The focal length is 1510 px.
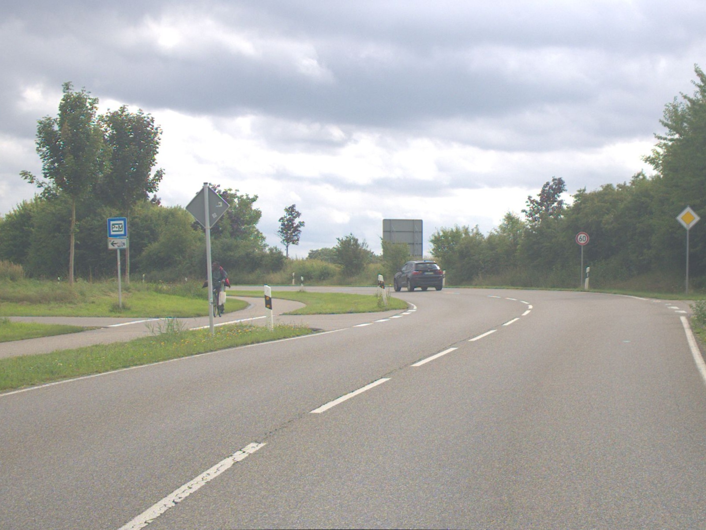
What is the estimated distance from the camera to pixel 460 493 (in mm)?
9182

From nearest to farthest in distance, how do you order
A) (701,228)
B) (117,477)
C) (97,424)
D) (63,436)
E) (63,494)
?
(63,494) → (117,477) → (63,436) → (97,424) → (701,228)

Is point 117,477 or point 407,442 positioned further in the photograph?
point 407,442

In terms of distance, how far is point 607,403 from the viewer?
48.0ft

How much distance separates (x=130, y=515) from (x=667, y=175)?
58.6 meters

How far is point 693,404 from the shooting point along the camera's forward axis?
14.6m

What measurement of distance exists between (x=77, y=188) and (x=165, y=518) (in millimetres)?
41998

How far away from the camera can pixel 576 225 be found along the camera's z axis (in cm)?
7785

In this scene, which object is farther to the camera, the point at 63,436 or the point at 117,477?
the point at 63,436

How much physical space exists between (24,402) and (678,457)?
22.3ft

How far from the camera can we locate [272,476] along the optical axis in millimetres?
9943

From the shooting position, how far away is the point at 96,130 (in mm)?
49209

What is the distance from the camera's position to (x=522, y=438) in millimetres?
11957

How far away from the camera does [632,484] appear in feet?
32.2

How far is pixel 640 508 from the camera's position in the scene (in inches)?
349

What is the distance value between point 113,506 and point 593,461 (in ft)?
12.1

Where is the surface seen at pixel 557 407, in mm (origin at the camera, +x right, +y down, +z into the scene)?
(1918, 1325, 14213)

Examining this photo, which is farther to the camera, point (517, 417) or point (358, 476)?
point (517, 417)

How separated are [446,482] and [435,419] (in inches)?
133

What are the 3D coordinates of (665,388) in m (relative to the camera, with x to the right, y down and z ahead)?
(3.32, 1.30, 16.10)

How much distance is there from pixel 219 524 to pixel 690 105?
168 ft

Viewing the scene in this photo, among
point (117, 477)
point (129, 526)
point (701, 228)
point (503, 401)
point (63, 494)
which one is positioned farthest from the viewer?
point (701, 228)

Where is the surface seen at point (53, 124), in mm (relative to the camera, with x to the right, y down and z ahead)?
(-9772, -4540, 49198)
